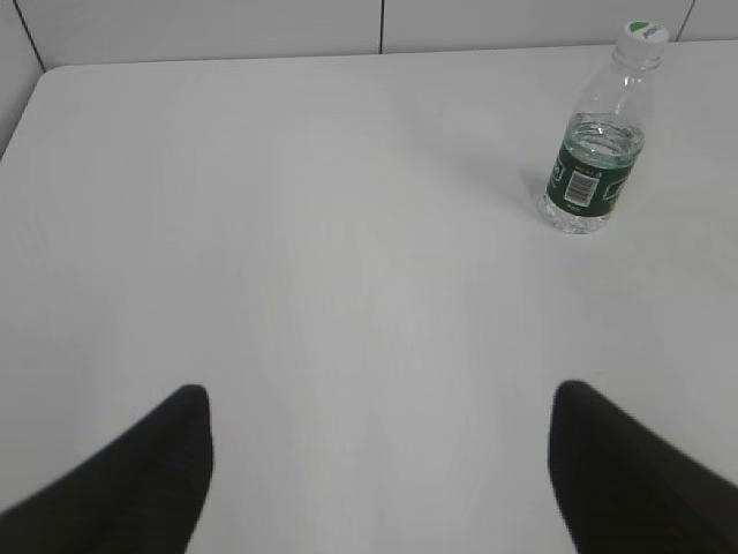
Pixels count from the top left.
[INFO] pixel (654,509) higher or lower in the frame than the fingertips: lower
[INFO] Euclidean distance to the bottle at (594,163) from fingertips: 38.9 cm
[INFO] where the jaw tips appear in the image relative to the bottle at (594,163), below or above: below
